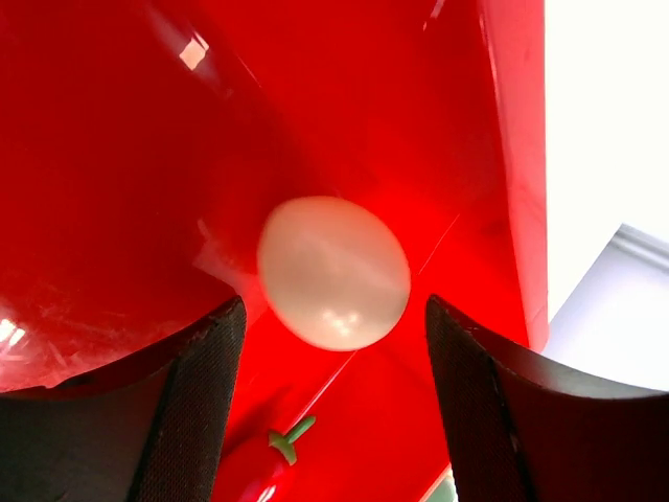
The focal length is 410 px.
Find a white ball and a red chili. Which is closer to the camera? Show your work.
White ball: pixel (332, 267), depth ~ 13.2 cm
Red chili: pixel (256, 473), depth ~ 18.7 cm
Depths: 13.2 < 18.7
Closer to the camera: white ball
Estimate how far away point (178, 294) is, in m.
0.132
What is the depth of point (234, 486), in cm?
18.5
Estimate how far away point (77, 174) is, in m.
0.094
